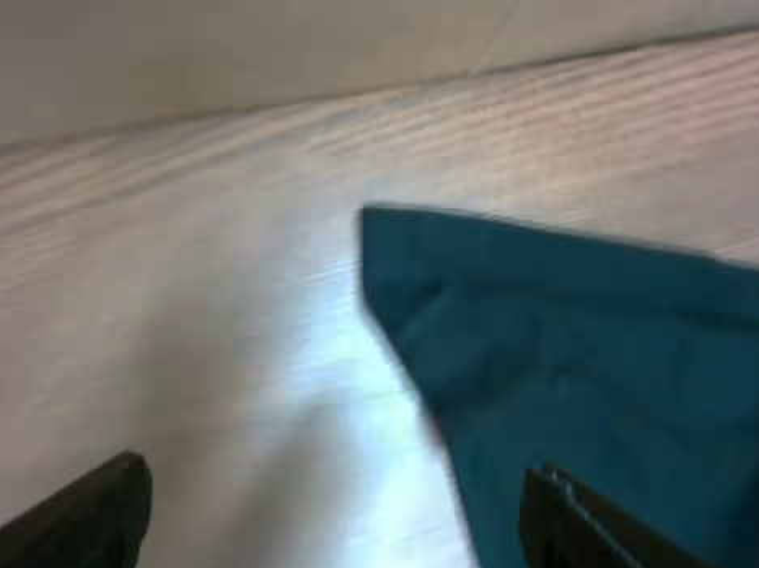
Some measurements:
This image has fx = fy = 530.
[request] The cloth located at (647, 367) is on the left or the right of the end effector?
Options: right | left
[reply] right
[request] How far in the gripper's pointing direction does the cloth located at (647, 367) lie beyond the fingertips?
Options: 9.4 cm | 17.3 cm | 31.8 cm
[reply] 17.3 cm
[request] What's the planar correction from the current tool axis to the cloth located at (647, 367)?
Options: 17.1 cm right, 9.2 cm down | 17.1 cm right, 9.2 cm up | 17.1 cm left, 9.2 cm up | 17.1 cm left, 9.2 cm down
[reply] 17.1 cm right, 9.2 cm down
